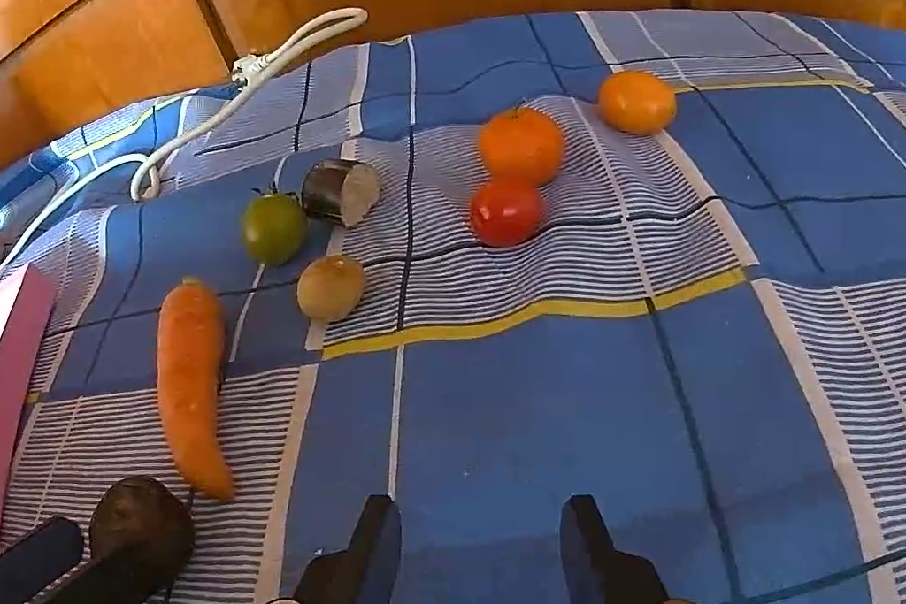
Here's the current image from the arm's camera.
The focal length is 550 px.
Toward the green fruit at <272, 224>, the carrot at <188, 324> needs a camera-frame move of 0.023 m right, 0.047 m up and 0.032 m forward.
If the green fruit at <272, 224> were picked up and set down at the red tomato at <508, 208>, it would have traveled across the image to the right.
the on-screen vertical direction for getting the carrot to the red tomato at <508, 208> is up
